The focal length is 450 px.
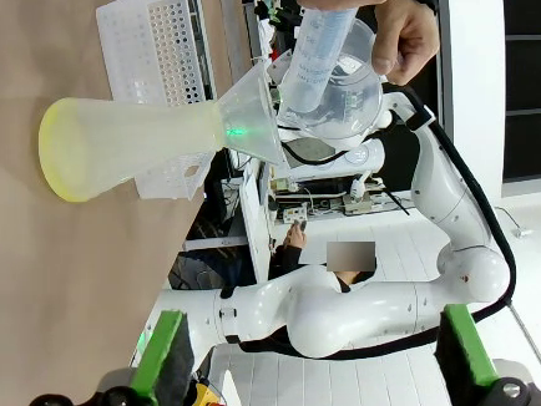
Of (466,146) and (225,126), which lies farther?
(466,146)

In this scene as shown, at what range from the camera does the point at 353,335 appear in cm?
79.4

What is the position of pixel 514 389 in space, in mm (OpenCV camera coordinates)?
(57, 45, 90)

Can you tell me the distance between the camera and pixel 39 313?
348 mm

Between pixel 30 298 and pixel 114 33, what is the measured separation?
13.22 inches

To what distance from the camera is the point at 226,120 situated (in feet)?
1.27

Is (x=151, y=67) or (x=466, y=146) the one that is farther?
(x=466, y=146)

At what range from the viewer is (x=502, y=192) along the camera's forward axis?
185.22 inches

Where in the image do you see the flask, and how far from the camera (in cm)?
[136,142], 38.0 cm

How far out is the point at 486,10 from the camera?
12.151 feet

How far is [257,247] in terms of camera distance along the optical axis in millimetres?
2127

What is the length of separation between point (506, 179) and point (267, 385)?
11.894 ft

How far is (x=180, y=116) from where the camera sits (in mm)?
385

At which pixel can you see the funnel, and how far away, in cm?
[251,113], 36.4 cm

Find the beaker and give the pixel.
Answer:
[348,108]

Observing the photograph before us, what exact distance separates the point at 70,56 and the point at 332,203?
4.82 meters

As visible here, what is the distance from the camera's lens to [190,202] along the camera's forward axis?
2.766 feet

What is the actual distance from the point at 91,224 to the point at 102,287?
0.227 feet

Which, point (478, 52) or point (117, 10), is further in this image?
point (478, 52)

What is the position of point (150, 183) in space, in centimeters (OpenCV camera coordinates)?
(-16.3, -2.5, 59.8)

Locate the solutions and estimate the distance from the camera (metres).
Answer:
[52, 152], 0.373 metres
